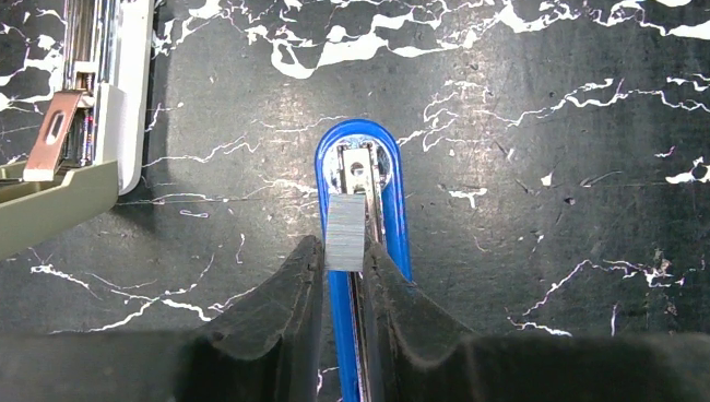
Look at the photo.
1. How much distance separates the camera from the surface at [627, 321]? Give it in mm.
203 mm
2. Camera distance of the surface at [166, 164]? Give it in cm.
20.9 cm
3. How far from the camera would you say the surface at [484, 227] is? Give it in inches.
8.1 in
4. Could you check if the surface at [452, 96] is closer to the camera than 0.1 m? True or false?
false
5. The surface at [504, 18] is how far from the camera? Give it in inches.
8.2 in
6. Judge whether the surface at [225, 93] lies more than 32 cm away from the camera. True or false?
false
